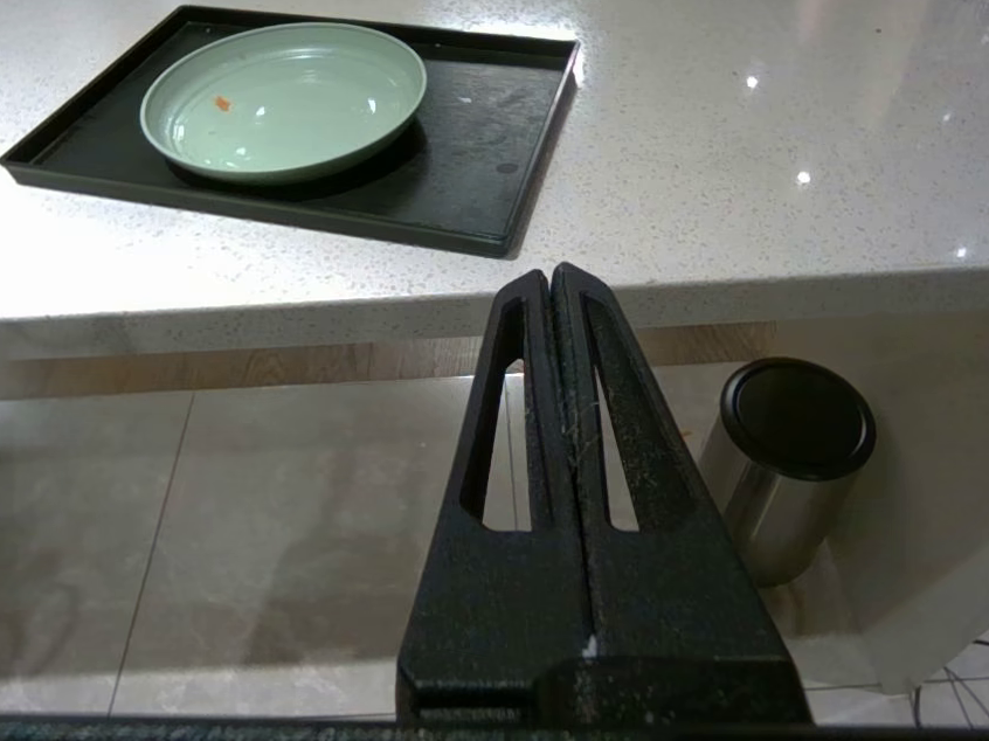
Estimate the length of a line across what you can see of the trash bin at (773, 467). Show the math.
Physical span ≈ 19.5 cm
Opposite edges: (710, 433), (841, 503)
Span in pixels = √((841 − 710)² + (503 − 433)²) = 149 px
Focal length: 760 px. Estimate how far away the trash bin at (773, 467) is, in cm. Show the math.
Depth = focal length × physical span ÷ span in pixels = 760 × 19.5 ÷ 149 = 99.5 cm
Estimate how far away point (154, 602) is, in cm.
120.7
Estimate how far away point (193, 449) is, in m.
1.403
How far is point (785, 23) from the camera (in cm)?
67.1
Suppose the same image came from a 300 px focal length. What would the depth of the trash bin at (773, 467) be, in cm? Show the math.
Depth = focal length × physical span ÷ span in pixels = 300 × 19.5 ÷ 149 = 39.3 cm
